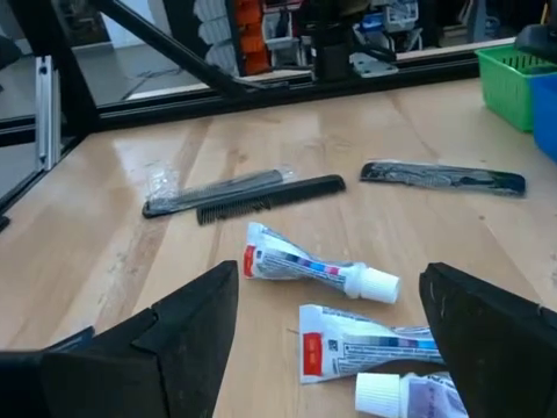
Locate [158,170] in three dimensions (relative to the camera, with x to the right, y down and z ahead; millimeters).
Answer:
(-127, -41, 403)

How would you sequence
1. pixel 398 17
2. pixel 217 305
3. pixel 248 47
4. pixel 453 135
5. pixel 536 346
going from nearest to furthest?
pixel 536 346
pixel 217 305
pixel 453 135
pixel 398 17
pixel 248 47

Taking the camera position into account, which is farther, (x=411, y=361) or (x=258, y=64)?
(x=258, y=64)

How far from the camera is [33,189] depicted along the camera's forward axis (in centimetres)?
40.8

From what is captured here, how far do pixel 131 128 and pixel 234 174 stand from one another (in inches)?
9.66

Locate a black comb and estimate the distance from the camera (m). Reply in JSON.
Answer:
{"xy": [245, 196], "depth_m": 0.324}

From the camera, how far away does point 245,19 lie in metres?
2.16

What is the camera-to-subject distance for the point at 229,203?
1.052ft

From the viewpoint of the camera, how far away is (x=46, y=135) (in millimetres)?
458

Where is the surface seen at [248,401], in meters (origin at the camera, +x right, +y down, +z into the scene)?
(-0.014, 0.090, 0.175)

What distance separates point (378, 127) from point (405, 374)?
29.5 cm

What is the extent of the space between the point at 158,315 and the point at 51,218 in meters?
0.33

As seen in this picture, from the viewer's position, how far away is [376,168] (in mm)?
330

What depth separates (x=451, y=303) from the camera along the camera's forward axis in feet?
0.29

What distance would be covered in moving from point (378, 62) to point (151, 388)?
0.54 metres

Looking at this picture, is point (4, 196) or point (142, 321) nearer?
point (142, 321)

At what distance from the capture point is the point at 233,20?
2158mm

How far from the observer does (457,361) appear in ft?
0.28
